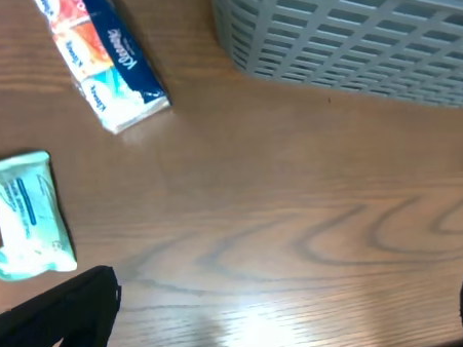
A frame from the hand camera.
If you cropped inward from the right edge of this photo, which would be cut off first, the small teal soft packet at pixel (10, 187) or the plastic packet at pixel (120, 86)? the plastic packet
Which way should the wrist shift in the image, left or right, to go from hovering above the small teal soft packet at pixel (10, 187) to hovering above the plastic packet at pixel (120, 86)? right
